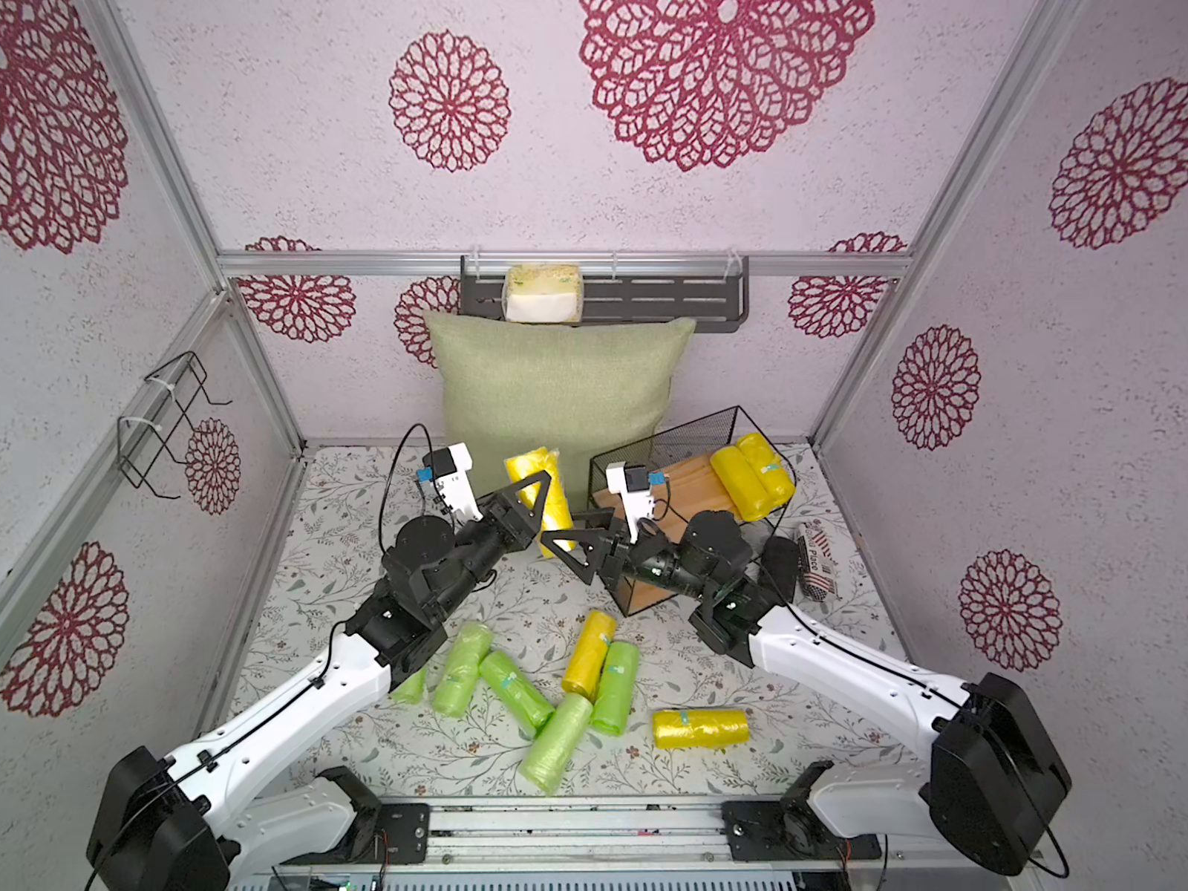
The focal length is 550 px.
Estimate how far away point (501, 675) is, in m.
0.85
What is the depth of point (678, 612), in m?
0.97
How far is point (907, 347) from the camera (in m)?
1.00
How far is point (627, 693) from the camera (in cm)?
85.1
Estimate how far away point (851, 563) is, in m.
1.04
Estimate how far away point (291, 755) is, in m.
0.47
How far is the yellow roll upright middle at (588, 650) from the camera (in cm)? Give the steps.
Edges: (575, 689), (601, 611)
Physical size ≈ 13.5 cm
Size in pixels = √((601 − 575)² + (689 − 611)²) = 82 px
Depth = focal length × physical size / size in pixels = 550 × 13.5 / 82 = 90.5 cm
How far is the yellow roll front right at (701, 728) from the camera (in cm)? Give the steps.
Edges: (654, 728), (748, 728)
Physical size ≈ 13.6 cm
Size in pixels = 748 − 654 = 94 px
Depth = focal length × physical size / size in pixels = 550 × 13.6 / 94 = 79.6 cm
